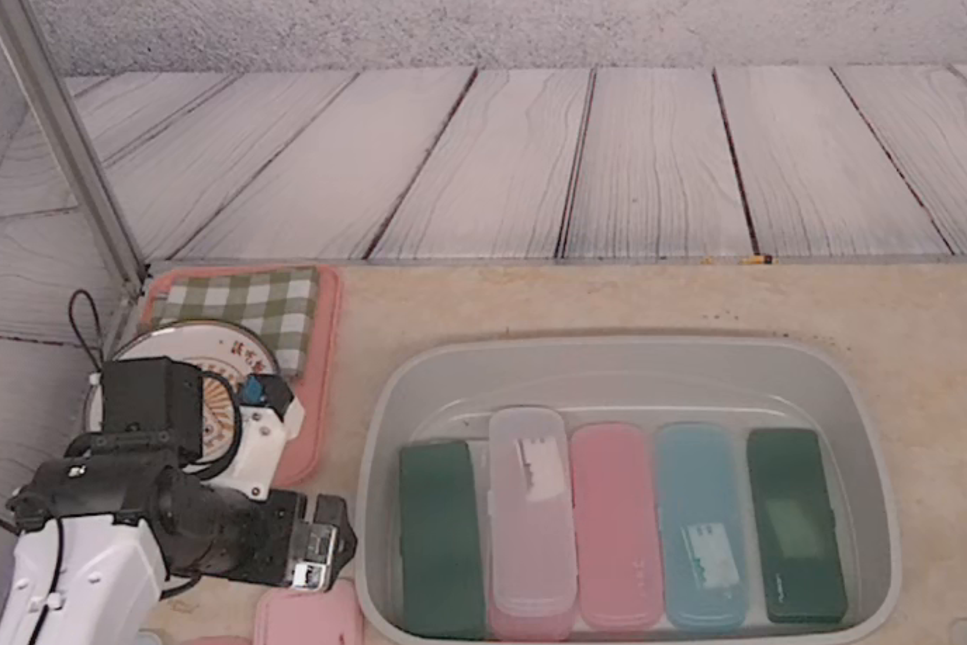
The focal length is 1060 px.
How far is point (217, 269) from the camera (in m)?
1.242
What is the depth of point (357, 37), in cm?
105.6
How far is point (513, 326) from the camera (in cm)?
118.0
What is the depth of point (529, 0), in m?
1.025
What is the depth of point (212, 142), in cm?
114.4
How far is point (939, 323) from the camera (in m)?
1.186
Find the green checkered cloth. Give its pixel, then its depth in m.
(280, 308), 1.175 m
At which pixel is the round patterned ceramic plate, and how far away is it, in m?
(219, 353), 1.121 m
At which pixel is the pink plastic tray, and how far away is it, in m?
(328, 285), 1.208 m
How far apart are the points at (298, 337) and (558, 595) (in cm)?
42.2
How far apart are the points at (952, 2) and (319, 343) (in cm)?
73.3
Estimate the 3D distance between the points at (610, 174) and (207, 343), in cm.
47.2
